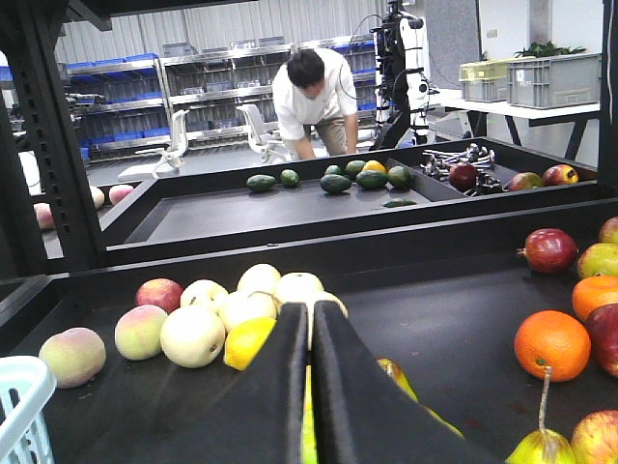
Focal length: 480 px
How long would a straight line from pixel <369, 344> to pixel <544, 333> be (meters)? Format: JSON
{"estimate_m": 0.22}
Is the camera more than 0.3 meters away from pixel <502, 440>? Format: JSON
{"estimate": true}
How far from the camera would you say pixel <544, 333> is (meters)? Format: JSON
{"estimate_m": 0.53}
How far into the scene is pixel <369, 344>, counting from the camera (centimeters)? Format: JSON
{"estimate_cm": 65}
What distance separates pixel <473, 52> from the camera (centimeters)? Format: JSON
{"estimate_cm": 338}
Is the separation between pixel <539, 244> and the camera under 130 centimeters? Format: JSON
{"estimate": true}
